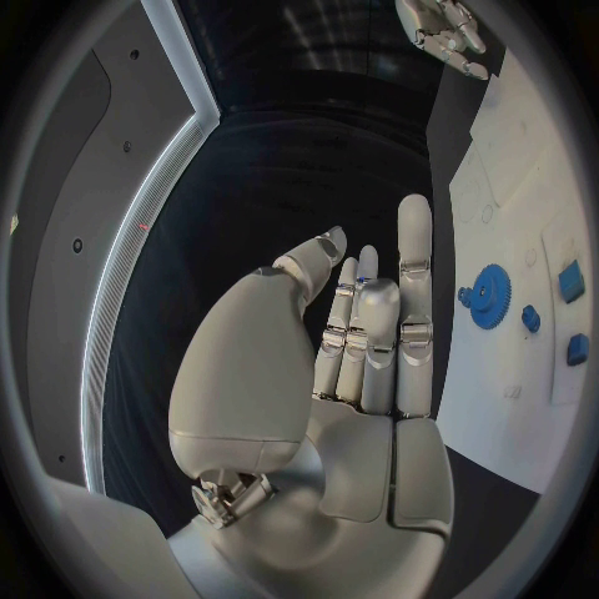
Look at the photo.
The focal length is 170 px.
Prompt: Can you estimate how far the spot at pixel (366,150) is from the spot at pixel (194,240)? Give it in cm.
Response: 104.7 cm

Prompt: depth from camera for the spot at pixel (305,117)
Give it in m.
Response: 0.931 m

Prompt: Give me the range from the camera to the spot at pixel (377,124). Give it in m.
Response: 0.800 m

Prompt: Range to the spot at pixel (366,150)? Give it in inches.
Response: 29.7 in

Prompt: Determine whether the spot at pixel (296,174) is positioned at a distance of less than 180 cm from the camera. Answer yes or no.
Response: Yes

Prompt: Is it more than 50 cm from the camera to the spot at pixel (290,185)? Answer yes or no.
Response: Yes

